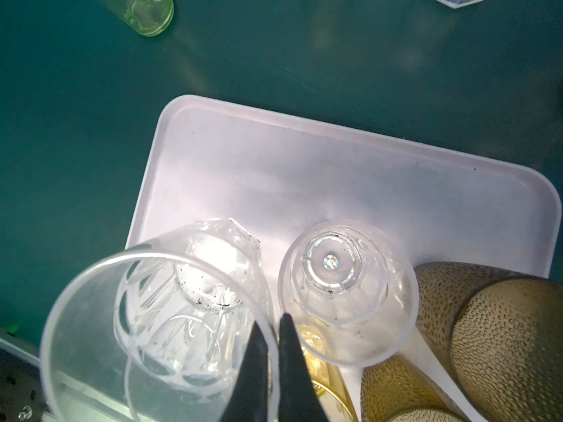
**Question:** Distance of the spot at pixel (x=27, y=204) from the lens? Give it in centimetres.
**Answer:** 27.5 centimetres

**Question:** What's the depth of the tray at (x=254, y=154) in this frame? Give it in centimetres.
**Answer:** 25.1 centimetres

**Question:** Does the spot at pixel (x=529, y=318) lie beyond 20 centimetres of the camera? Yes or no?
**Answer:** no

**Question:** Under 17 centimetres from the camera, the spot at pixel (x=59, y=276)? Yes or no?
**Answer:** no

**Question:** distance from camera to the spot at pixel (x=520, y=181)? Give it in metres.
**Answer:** 0.230 metres

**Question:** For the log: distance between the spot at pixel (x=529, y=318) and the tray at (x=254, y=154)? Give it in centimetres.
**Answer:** 22.0 centimetres

